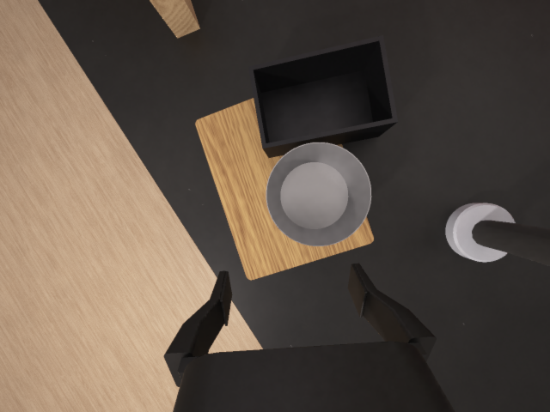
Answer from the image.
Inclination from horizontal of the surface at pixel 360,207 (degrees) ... 80 deg
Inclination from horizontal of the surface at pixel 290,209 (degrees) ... 1 deg
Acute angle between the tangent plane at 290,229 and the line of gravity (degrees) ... 11 deg
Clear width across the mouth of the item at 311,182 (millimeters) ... 141 mm
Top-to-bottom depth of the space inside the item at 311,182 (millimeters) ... 72 mm
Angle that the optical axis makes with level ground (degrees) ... 84 deg
